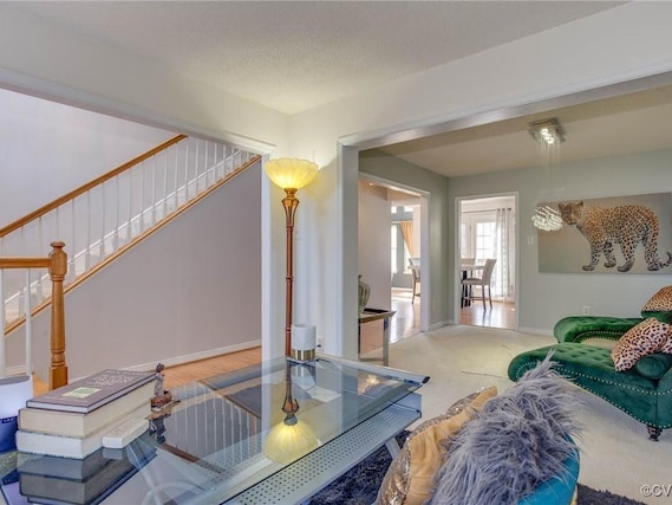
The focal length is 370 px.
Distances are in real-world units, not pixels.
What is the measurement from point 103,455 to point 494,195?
5.76 meters

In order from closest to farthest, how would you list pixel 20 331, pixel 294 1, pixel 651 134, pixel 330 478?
pixel 330 478 < pixel 294 1 < pixel 20 331 < pixel 651 134

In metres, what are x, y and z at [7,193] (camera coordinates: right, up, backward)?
(-3.29, 0.59, -3.72)

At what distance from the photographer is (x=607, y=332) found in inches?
138

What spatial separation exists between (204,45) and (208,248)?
2.44m

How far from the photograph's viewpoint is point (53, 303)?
228cm

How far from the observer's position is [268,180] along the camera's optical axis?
3.16 metres

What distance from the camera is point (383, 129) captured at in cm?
278

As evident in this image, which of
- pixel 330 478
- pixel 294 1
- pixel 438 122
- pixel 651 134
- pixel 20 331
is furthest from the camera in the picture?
pixel 651 134

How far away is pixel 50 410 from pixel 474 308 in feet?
25.0

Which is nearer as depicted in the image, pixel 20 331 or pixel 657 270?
pixel 20 331

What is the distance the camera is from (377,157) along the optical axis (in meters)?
4.56

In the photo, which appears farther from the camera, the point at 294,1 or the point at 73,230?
the point at 73,230

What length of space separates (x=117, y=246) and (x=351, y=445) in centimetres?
327

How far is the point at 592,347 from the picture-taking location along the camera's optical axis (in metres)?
2.94

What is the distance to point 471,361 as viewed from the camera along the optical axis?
13.1 ft

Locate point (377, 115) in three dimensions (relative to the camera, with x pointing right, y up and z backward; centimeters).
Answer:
(32, 105, -283)

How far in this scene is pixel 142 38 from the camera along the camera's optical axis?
2168 mm

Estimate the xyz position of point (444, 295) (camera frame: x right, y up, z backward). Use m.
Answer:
(1.77, -0.69, -6.01)

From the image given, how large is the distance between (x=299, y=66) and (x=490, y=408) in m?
2.40

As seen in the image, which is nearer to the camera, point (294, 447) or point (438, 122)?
point (294, 447)

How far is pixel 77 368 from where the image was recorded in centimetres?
330

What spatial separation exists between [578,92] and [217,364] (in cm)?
385
